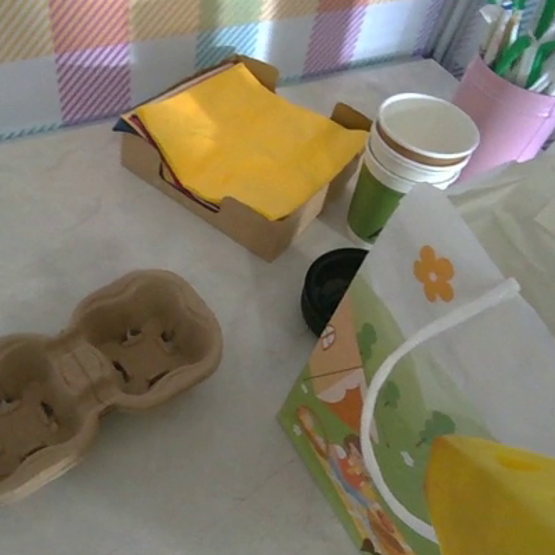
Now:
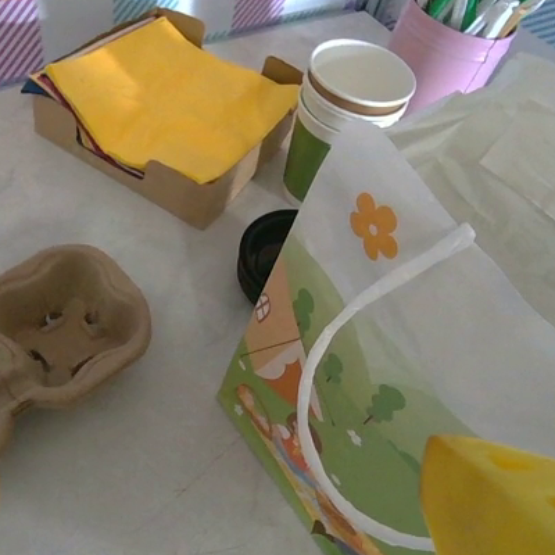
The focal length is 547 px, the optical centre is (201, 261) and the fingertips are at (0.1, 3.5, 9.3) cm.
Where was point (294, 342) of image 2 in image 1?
[356, 369]
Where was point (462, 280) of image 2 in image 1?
[507, 325]
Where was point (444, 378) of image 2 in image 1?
[490, 407]
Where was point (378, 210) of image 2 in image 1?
[438, 260]
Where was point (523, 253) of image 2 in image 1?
out of view
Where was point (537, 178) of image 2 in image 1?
out of view
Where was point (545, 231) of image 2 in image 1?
out of view
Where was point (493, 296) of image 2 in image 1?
[532, 339]
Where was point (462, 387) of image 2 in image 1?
[505, 416]
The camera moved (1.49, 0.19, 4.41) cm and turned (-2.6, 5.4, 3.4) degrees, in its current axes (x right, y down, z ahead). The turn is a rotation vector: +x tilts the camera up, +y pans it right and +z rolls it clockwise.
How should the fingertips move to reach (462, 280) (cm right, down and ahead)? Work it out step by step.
Match in image 1: (507, 325)
Lens distortion: small, but the parallax is too slight for a reliable depth
Depth by eye ≈ 16.5 cm
Right of the camera = (x - centre x) * depth / focal length = (462 - 201) * 16.5 / 547 = 7.9 cm
Down from the camera = (y - centre y) * depth / focal length = (280 - 261) * 16.5 / 547 = 0.6 cm
Offset = (right, down, depth) - fingertips = (7.9, 0.6, 16.5) - (0.1, 3.5, 9.3) = (7.8, -2.9, 7.2) cm
Between the fingers? no
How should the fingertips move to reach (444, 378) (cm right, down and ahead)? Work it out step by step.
Match in image 1: (490, 407)
Lens distortion: small
With the camera's turn undone = (490, 407) rotated by (2.6, -5.4, -3.4) degrees = (431, 360)
Disparity in y = 360 - 378 = -18 px
Pixels from centre = 360 - 261 = 99 px
Depth = (focal length * move down - pixels from centre * move ahead) / disparity = (547 * 0.19 - 99 * 4.41) / (-18) = (103.93 - 436.59) / (-18) = -332.66 / (-18) = 18.5 cm
Right of the camera = (x - centre x) * depth / focal length = (444 - 201) * 18.5 / 547 = 8.2 cm
Down from the camera = (y - centre y) * depth / focal length = (378 - 261) * 18.5 / 547 = 4.0 cm
Offset = (right, down, depth) - fingertips = (8.2, 4.0, 18.5) - (0.1, 3.5, 9.3) = (8.1, 0.5, 9.2) cm
Between the fingers? no
